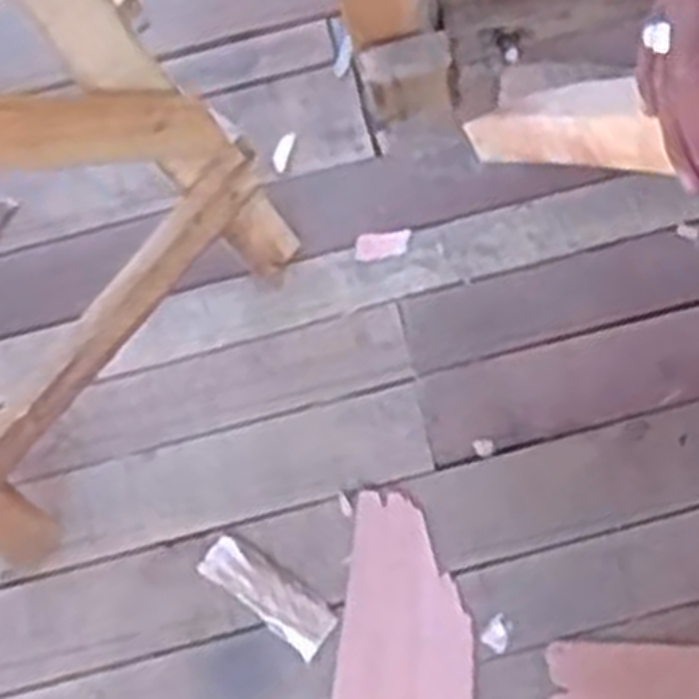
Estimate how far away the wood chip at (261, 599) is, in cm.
107.7
